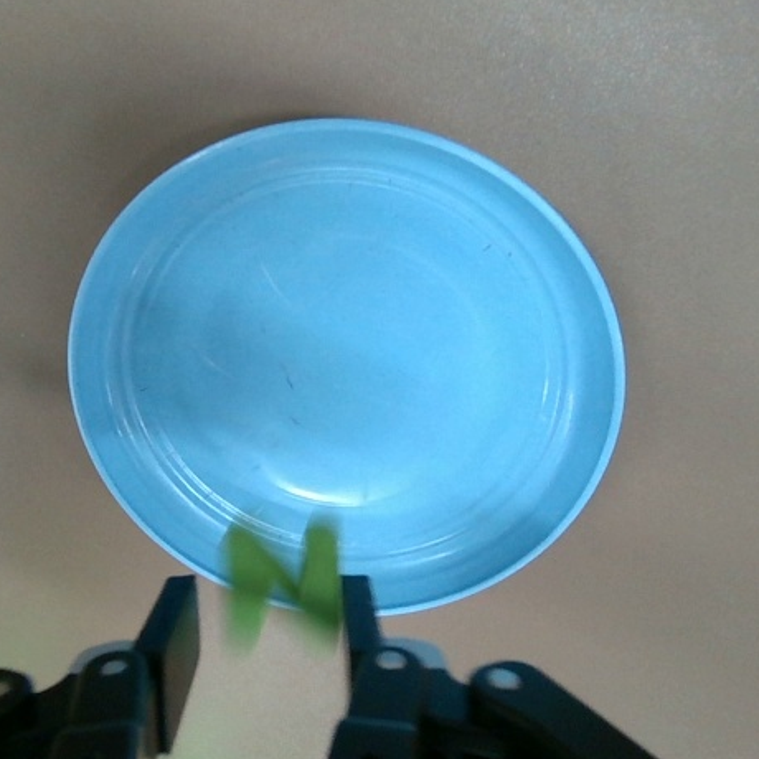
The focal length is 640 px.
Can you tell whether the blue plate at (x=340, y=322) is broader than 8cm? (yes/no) Yes
